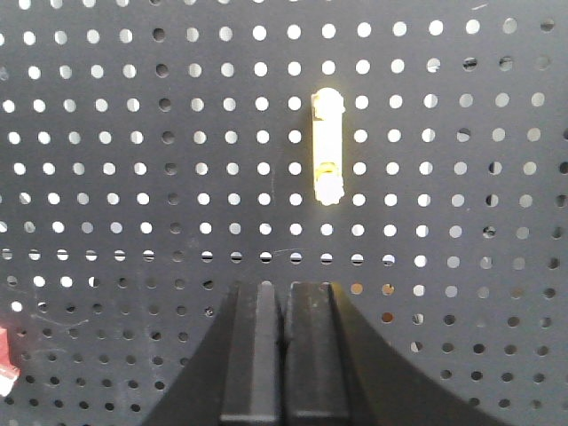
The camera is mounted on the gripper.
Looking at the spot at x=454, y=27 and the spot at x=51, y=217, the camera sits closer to the spot at x=454, y=27.
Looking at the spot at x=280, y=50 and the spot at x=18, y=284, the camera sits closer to the spot at x=280, y=50.
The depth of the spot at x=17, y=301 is twenty-five centimetres.
